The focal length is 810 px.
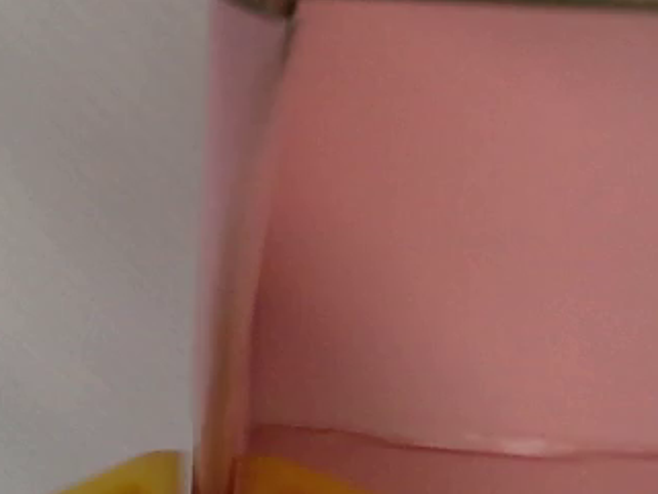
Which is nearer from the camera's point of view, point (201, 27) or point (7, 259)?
point (201, 27)

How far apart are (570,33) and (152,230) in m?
0.080

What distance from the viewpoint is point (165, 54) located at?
12.9 cm

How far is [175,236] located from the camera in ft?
0.495

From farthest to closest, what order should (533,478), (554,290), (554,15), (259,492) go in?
(533,478), (554,290), (554,15), (259,492)

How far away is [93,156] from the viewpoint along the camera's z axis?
0.143 m

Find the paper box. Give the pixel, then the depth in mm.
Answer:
[546,236], 130 mm

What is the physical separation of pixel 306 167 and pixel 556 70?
37 mm

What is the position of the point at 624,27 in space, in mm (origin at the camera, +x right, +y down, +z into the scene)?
(39, -29, 112)

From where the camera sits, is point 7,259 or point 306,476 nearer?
point 306,476

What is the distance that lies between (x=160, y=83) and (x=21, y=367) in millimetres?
82

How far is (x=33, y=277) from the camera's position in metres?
0.161

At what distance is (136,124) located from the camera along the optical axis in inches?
5.42

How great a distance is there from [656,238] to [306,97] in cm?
5.8

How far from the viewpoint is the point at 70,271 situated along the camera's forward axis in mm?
159

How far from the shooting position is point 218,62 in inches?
4.96

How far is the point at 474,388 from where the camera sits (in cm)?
14.6

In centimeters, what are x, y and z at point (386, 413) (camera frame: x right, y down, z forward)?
(1.0, 2.9, 14.9)
